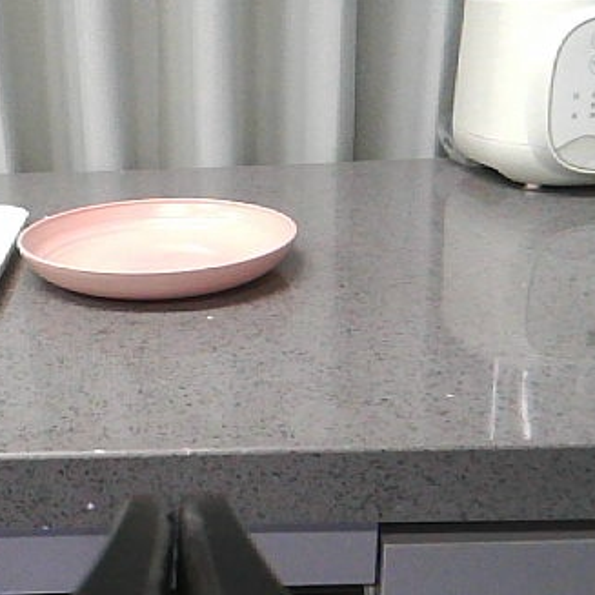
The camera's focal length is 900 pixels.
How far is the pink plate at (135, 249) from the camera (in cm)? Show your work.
True size ≈ 18.4 cm
Opposite edges: (19, 249), (288, 249)
Size in the image = 288 - 19 = 269 px
Distance = focal length · true size / size in the image = 900 · 18.4 / 269 = 61.6 cm
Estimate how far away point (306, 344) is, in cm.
50.5
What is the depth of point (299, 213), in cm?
77.4
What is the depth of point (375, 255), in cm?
65.3
